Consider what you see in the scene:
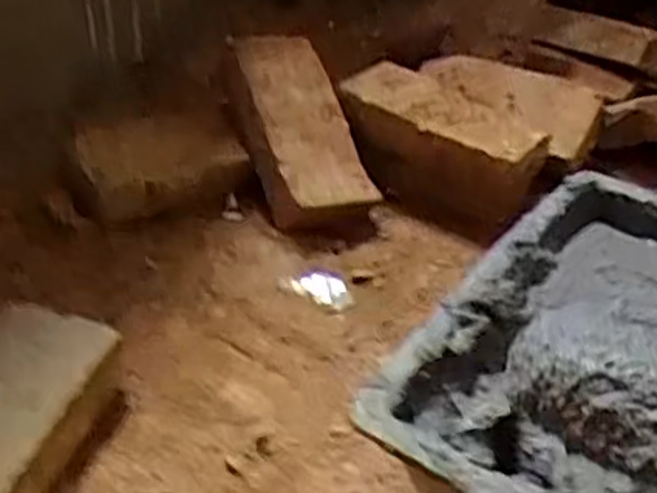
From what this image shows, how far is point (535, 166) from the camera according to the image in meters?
1.027

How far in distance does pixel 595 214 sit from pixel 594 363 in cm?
40.0

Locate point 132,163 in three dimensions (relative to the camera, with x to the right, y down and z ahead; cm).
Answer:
(-21.7, -9.2, 98.3)

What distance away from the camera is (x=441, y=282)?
0.949 metres

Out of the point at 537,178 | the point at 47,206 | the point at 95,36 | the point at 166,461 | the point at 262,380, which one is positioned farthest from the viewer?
the point at 95,36

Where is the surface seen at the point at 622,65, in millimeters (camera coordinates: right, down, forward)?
(422, -260, 1268)

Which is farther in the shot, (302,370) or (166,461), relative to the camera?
(302,370)

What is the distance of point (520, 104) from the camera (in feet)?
3.495

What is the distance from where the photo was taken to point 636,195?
873mm

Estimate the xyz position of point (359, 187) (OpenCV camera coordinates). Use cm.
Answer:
(3.5, -6.7, 100.4)

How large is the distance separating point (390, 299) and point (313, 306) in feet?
0.275

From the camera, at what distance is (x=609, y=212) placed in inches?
34.20

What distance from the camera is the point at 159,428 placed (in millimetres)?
761

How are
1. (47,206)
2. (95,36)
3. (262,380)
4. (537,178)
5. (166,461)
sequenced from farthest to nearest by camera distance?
(95,36) > (537,178) > (47,206) > (262,380) > (166,461)

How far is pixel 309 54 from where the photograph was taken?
1.011 m

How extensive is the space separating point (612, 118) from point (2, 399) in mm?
788

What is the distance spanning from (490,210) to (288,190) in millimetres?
249

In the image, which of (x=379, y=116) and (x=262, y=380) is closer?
(x=262, y=380)

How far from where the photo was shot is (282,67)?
99.1 centimetres

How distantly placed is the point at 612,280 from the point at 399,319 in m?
0.208

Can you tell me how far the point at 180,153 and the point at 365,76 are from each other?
0.256 metres

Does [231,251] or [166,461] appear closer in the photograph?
[166,461]

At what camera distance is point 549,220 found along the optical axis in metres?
0.819
